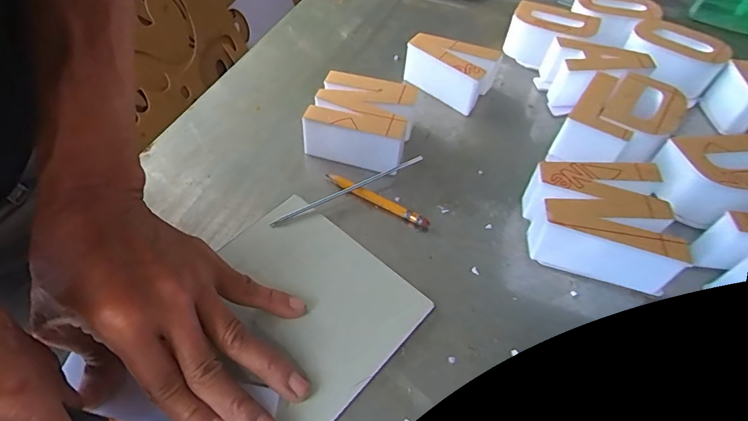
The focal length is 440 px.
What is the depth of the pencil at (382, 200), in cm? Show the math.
Edge pixels: (326, 174), (429, 226)
Actual size across the line of sight ≈ 9.1 cm
Size in pixels = √((429 − 326)² + (226 − 174)²) = 115 px
Depth = focal length × actual size / size in pixels = 440 × 9.1 / 115 = 34.8 cm
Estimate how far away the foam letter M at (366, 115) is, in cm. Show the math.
Edge pixels: (306, 107), (410, 133)
Actual size across the line of sight ≈ 9.4 cm
Size in pixels = √((410 − 306)² + (133 − 107)²) = 107 px
Depth = focal length × actual size / size in pixels = 440 × 9.4 / 107 = 38.7 cm
